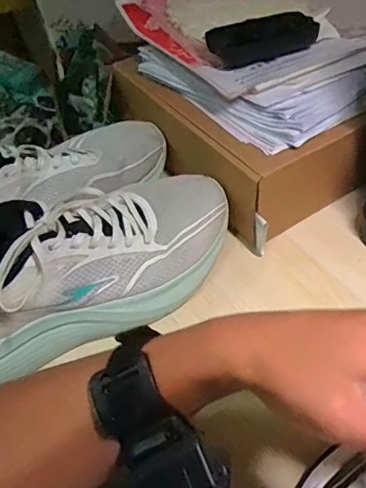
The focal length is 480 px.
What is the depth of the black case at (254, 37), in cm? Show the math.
Edge pixels: (208, 50), (320, 24)
Actual span ≈ 11.6 cm
Span in pixels = √((320 − 208)² + (50 − 24)²) = 115 px
Distance from the camera = focal length × actual span / span in pixels = 480 × 11.6 / 115 = 48.4 cm
